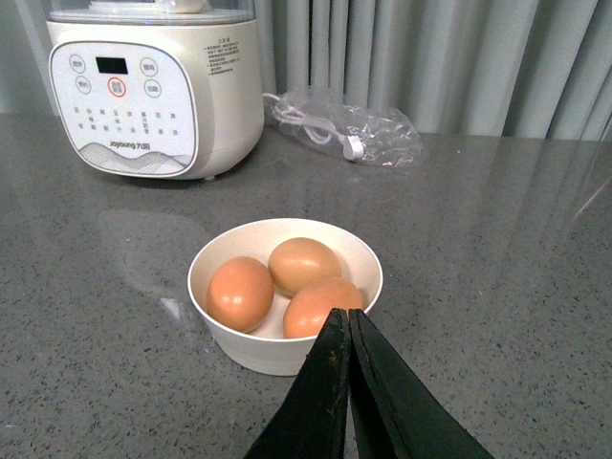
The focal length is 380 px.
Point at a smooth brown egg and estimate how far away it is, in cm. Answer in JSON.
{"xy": [300, 262], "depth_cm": 24.9}
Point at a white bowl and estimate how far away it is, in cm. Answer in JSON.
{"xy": [262, 349], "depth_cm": 19.3}
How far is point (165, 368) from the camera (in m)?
0.23
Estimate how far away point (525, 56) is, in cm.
58.3
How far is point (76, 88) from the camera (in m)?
0.37
